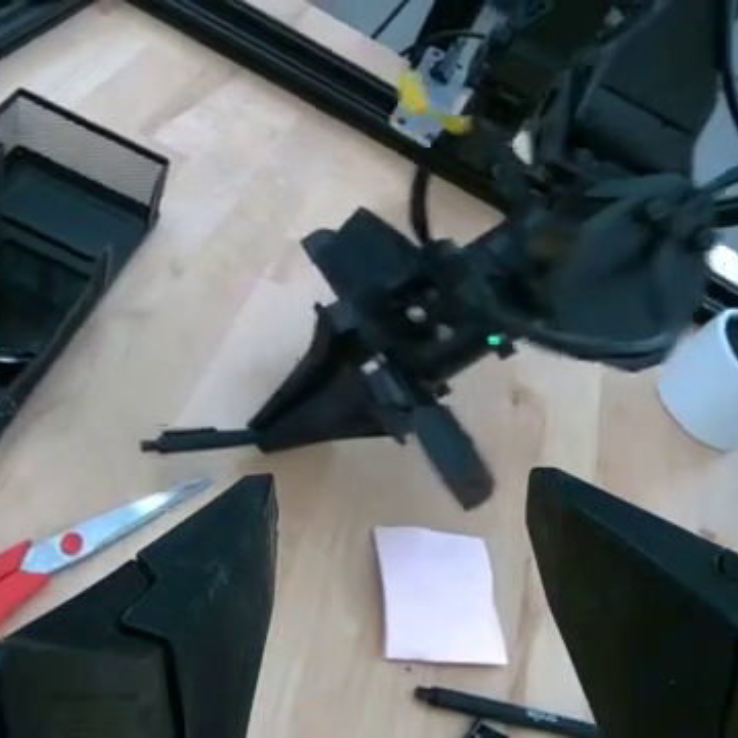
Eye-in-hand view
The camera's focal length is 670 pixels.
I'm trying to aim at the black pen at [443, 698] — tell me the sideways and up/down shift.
Right 4.5 centimeters and down 21.9 centimeters.

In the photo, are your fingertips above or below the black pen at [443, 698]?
Above.

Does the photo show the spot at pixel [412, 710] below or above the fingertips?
Below.

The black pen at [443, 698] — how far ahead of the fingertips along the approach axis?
Around 16.9 centimeters.

